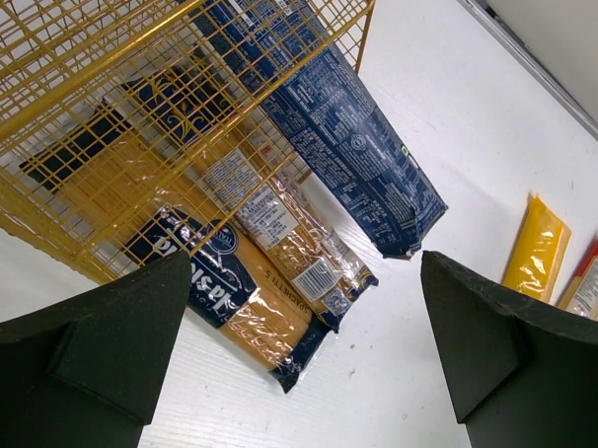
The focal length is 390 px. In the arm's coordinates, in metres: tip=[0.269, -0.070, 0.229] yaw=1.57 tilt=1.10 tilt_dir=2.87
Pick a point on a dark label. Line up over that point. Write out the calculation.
Dark label: at (222, 285)
Going straight down, the gripper lands at: (203, 267)
Error right in the image ≈ 0.016 m
Error up in the image ≈ -0.016 m
Image right, in the arm's axes = (cos(yaw), sin(yaw)) = (cos(1.57), sin(1.57)) = (0.001, 1.000)
Image up, in the arm's axes = (-sin(yaw), cos(yaw)) = (-1.000, 0.001)
Move = error right × image right + error up × image up = 0.016 × (0.001, 1.000) + (-0.016) × (-1.000, 0.001) = (0.016, 0.016) m
Target = tip + move = (0.269, -0.070) + (0.016, 0.016) = (0.285, -0.054) m
Length of the move = √(0.016² + 0.016²) = 0.023 m
Lined up before moving (within 0.02 m)? 0.023 ≥ 0.02, so no
